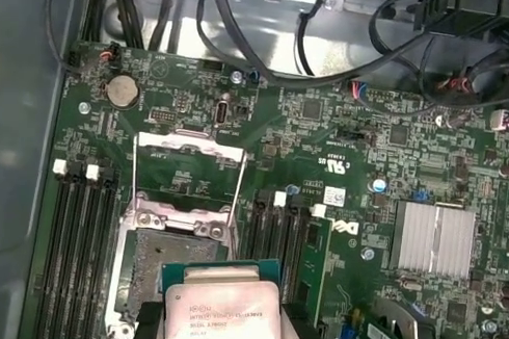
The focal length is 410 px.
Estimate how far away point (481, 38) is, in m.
0.220
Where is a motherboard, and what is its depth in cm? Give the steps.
Pixel: (184, 159)
Endpoints: (42, 197), (508, 269)
Apparent size = √((508 − 42)² + (269 − 197)²) = 472 px
Physical size ≈ 30.0 cm
Distance from the camera = focal length × physical size / apparent size = 410 × 30.0 / 472 = 26.1 cm
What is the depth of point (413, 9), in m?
0.281
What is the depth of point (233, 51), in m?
0.282
